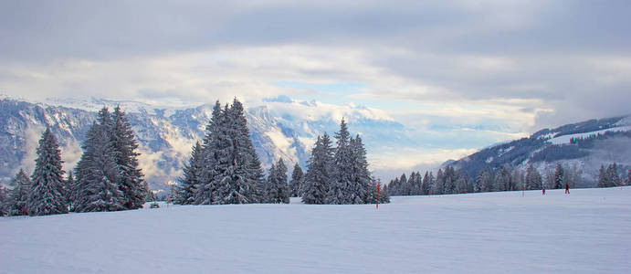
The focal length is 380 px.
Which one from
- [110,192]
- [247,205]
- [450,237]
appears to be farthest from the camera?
[110,192]

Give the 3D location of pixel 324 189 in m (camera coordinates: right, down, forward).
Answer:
(1.27, 7.28, 52.56)

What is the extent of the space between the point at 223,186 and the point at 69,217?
54.3ft

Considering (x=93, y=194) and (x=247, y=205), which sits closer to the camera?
(x=247, y=205)

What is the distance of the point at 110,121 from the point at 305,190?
83.0ft

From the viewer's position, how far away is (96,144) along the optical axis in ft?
130

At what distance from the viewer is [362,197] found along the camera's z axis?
4944cm

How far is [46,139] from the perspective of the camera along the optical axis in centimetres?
4056

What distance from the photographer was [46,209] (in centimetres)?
4103

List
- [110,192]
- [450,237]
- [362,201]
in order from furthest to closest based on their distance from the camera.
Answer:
[362,201] → [110,192] → [450,237]

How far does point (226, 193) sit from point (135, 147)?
13.6 meters

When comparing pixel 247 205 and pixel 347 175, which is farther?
pixel 347 175

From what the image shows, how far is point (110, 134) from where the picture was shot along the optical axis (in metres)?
40.3

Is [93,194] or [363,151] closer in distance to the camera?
[93,194]

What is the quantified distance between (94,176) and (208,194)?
1182 cm

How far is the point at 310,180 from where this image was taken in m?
52.5

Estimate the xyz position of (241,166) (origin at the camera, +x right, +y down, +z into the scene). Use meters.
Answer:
(-7.83, 3.14, 40.16)

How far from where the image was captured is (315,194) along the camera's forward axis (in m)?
52.1

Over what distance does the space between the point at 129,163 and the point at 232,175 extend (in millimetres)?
11883

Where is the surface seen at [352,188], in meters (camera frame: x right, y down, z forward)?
(4.82, 6.64, 48.78)

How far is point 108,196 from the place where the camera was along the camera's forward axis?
38.0 metres

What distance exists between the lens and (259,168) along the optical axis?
5488 centimetres

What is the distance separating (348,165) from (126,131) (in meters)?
26.6
